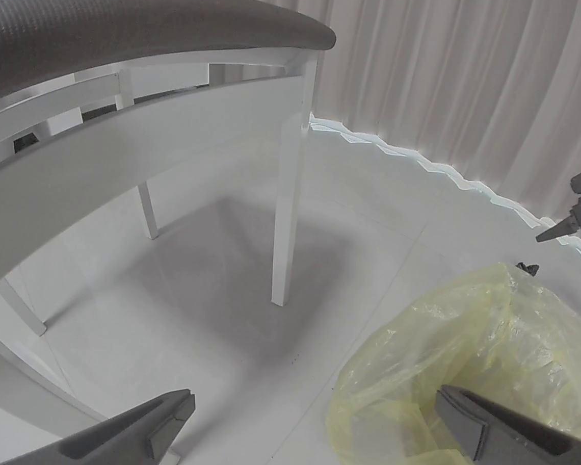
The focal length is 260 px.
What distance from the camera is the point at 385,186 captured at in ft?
3.166

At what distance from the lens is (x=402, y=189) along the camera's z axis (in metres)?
0.967

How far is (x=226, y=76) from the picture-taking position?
1.764 meters

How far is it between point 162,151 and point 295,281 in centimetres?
45.1

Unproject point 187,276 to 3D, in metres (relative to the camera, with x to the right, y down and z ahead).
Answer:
(-0.219, 0.090, 0.539)

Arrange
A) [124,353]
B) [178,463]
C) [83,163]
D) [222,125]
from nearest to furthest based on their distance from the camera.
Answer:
[83,163] → [222,125] → [178,463] → [124,353]

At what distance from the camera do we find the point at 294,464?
0.925ft

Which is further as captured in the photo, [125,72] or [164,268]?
[164,268]

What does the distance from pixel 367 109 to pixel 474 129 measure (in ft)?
1.787

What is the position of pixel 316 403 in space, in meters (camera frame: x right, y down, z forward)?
(0.038, 0.264, 0.357)

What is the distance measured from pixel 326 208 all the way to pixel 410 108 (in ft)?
2.672

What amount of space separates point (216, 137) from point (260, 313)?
373 millimetres

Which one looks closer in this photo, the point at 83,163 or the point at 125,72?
the point at 83,163

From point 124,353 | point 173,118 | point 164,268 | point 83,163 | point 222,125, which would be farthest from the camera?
point 164,268

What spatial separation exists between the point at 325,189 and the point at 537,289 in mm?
719

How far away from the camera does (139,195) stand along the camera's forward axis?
544mm

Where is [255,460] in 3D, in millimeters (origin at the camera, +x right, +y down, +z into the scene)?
(-54, 311, 283)

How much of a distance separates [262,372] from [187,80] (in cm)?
200.3

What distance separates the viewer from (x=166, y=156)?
147 millimetres

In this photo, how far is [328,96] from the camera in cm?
141.1

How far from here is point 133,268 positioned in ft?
1.780

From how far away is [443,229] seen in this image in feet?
2.558

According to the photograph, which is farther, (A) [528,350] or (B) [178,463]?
(B) [178,463]
